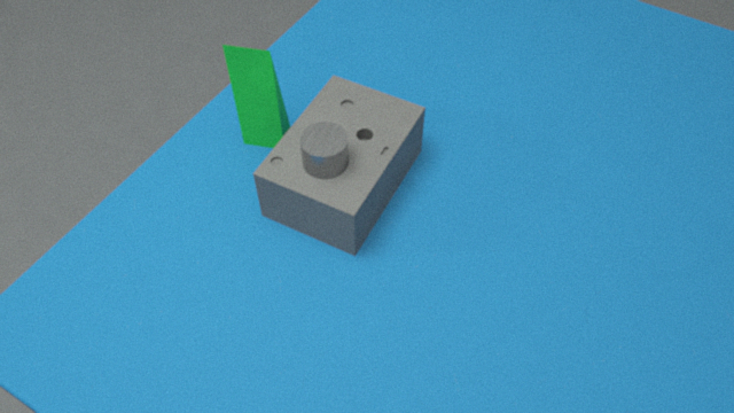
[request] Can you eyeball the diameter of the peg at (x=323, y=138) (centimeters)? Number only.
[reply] 4.7
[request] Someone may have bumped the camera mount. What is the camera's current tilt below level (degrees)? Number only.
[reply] 53
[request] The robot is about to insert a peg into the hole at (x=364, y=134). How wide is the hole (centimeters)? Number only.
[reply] 1.8
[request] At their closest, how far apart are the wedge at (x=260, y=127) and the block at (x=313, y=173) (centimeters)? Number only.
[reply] 2.9
